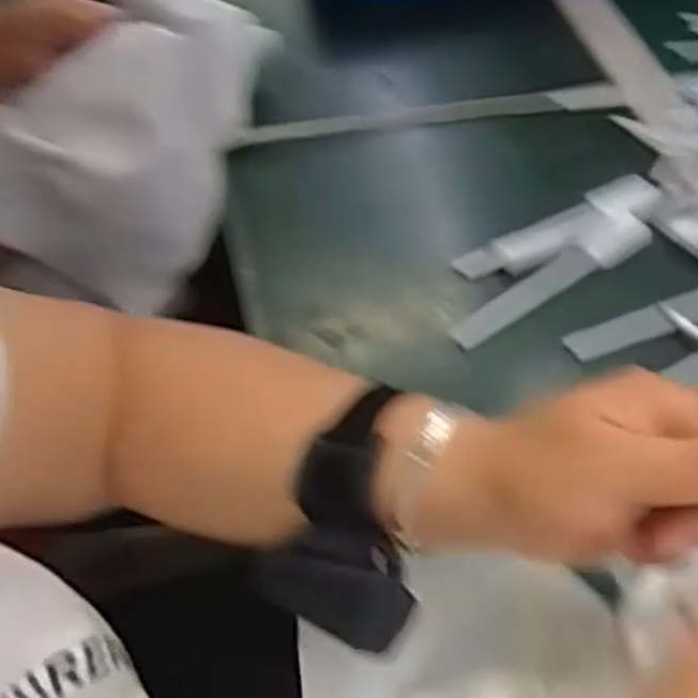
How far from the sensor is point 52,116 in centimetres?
49.4

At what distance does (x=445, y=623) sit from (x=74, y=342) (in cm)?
21.2

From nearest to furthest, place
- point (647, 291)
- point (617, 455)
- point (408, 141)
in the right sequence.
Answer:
1. point (617, 455)
2. point (647, 291)
3. point (408, 141)

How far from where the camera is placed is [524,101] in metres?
0.556

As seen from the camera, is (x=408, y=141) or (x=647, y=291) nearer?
(x=647, y=291)

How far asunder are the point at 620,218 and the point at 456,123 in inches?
5.64

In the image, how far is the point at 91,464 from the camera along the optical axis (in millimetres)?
405

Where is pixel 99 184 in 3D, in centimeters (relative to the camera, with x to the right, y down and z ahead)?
(-14.4, -9.9, 49.8)

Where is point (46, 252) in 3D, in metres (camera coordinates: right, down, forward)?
(-0.183, -0.062, 0.531)

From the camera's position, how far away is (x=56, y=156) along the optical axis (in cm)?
49.0

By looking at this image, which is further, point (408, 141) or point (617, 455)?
point (408, 141)

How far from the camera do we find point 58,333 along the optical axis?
1.276ft

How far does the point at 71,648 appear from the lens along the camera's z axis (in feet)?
1.019

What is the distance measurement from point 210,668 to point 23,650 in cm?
25.0

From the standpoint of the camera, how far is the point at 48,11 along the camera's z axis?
56.4 centimetres

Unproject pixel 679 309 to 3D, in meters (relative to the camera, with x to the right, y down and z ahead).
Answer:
(0.194, -0.023, 0.432)

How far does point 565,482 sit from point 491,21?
47.3 cm

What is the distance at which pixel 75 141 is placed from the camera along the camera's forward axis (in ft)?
1.616

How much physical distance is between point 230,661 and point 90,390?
8.64 inches

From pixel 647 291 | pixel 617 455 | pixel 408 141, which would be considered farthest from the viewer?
pixel 408 141

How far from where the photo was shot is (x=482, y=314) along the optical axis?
0.445m

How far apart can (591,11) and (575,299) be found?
0.990ft
